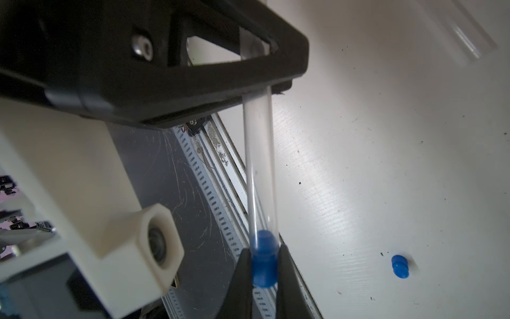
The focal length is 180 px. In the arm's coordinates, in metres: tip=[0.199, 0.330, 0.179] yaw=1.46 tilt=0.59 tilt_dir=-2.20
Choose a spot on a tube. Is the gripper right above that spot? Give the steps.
Tube: at (257, 200)
Where the gripper would land: (323, 175)
Offset right in the image ≈ 0.000 m
Offset up in the image ≈ 0.031 m (measured in the arm's xy plane; from this camera angle, the point appears below the landing spot)
Image right, in the arm's axes = (cos(yaw), sin(yaw)) = (cos(1.46), sin(1.46)) = (0.111, 0.994)
Image up, in the arm's axes = (-sin(yaw), cos(yaw)) = (-0.994, 0.111)
Move = offset right · image right + offset up · image up = 0.000 · (0.111, 0.994) + 0.031 · (-0.994, 0.111) = (-0.031, 0.003) m
Target = tip + move = (0.199, 0.330) + (-0.031, 0.003) = (0.168, 0.333) m
Length of the move = √((-0.031)² + 0.003²) = 0.031 m
Lined up (within 0.02 m)? 0.031 ≥ 0.02, so no
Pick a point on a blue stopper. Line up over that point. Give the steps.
Blue stopper: at (399, 261)
Where the gripper would land: (323, 175)
Offset right in the image ≈ 0.090 m
Offset up in the image ≈ -0.083 m
Image right, in the arm's axes = (cos(yaw), sin(yaw)) = (cos(1.46), sin(1.46)) = (0.111, 0.994)
Image up, in the arm's axes = (-sin(yaw), cos(yaw)) = (-0.994, 0.111)
Move = offset right · image right + offset up · image up = 0.090 · (0.111, 0.994) + (-0.083) · (-0.994, 0.111) = (0.092, 0.080) m
Target = tip + move = (0.199, 0.330) + (0.092, 0.080) = (0.291, 0.410) m
Length of the move = √(0.092² + 0.080²) = 0.122 m
Lined up to begin with (within 0.02 m)? 0.122 ≥ 0.02, so no
